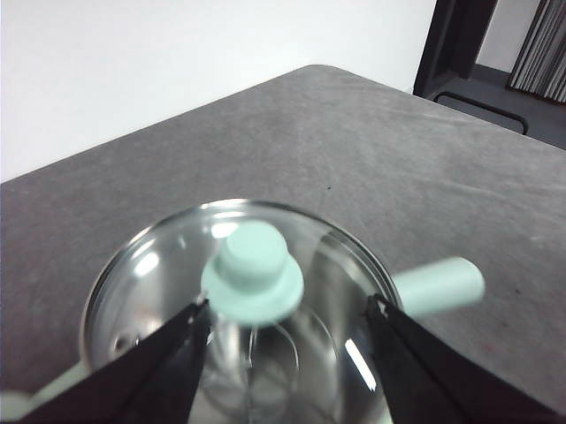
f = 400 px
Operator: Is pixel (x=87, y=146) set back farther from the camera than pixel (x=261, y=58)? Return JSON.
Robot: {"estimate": false}
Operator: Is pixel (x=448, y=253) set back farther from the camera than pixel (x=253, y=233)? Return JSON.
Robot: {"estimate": true}
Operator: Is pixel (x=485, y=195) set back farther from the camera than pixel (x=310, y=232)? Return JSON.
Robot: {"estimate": true}
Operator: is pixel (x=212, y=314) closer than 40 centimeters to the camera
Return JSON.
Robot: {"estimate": true}
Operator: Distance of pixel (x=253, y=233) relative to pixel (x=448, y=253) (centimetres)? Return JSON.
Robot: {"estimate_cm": 33.6}
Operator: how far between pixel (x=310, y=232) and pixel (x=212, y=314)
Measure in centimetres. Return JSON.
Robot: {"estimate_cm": 9.1}
